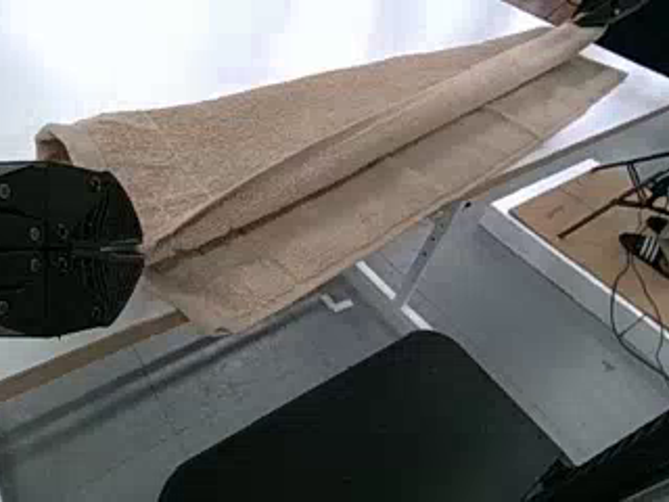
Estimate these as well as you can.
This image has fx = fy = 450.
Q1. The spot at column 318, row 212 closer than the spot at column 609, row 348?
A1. Yep

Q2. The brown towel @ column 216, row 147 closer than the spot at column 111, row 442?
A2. Yep

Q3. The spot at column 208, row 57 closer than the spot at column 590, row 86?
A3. Yep

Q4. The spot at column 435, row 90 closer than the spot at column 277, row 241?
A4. Nope

